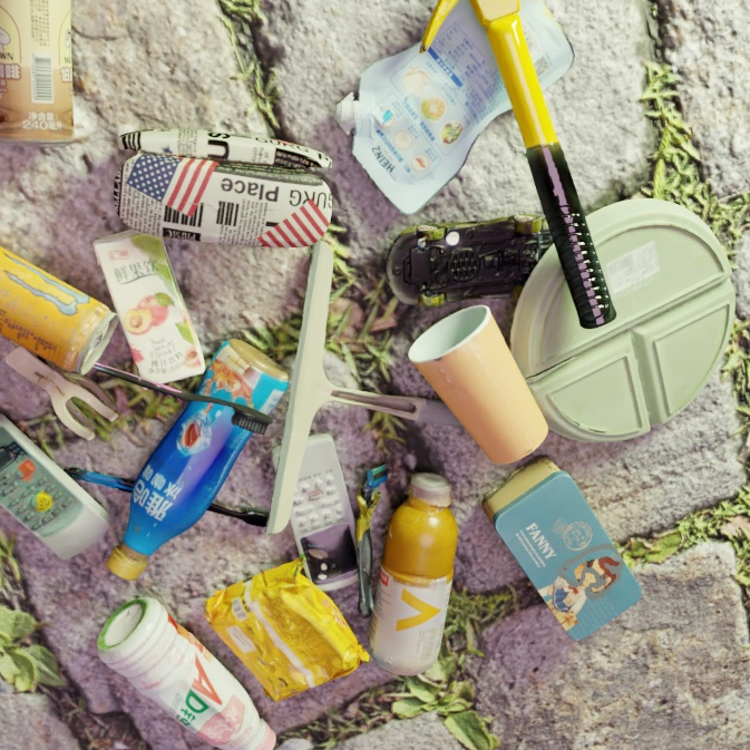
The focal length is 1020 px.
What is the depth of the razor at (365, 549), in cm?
92.6
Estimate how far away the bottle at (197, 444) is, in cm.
85.2
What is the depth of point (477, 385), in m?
0.830
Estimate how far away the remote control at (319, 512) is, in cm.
92.5
